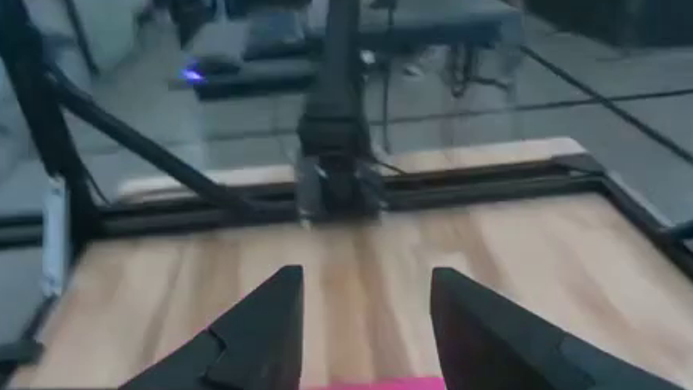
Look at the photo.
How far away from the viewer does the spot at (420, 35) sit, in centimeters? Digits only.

114.7

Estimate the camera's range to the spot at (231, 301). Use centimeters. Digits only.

58.5

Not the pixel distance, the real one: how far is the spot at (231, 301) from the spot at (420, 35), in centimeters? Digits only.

79.7

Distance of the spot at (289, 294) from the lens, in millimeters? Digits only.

88

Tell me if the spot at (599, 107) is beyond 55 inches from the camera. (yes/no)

Yes.

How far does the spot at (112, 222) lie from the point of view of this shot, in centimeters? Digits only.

71.4

